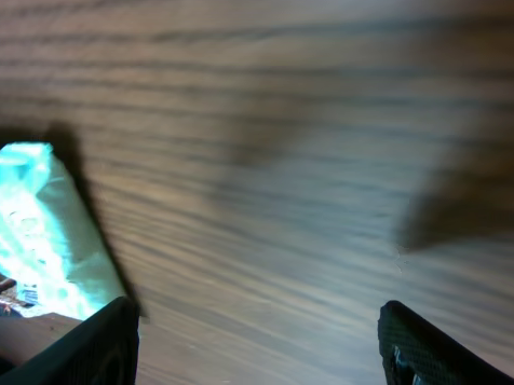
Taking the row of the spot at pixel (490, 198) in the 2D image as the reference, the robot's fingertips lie below it.
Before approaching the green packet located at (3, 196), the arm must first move 10 cm to the left and 2 cm up.
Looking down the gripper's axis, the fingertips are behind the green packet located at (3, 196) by 4 cm.
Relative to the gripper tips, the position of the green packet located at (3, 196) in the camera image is higher.
